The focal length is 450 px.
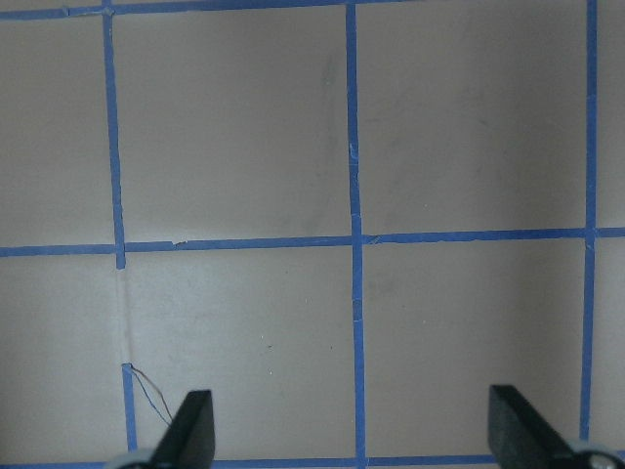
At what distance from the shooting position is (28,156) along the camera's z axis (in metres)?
0.466

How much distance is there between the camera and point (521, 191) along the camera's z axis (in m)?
0.462

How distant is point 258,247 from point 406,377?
20.8 cm

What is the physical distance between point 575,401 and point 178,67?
539mm

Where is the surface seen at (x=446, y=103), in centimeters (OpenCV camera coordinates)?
(13.2, -13.2, 45.5)

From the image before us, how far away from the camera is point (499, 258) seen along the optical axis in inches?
18.42

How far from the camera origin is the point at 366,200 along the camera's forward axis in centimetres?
46.5

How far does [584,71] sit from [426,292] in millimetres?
271

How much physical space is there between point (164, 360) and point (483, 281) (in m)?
0.345

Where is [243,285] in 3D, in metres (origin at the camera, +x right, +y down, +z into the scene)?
(-0.074, 0.054, 0.475)

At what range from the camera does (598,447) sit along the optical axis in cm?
48.3

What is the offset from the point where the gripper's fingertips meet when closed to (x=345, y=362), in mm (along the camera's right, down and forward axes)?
(21, 78, 320)

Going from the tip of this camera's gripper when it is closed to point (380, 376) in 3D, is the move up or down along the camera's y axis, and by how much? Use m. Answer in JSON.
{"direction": "down", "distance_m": 0.093}

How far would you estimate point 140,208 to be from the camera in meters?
0.469

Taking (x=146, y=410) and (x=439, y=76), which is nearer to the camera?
(x=439, y=76)

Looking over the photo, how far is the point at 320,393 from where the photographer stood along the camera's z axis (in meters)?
0.483

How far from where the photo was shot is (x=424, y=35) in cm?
45.0

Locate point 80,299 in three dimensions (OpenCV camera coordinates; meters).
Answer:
(-0.247, 0.068, 0.478)

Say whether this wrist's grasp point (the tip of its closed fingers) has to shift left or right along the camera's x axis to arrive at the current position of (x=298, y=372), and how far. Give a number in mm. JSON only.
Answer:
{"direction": "left", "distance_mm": 29}

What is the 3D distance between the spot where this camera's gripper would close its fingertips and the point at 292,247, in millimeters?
315

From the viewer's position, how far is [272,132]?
0.460 metres

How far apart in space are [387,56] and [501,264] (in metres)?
0.241

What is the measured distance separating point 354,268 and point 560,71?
0.283m
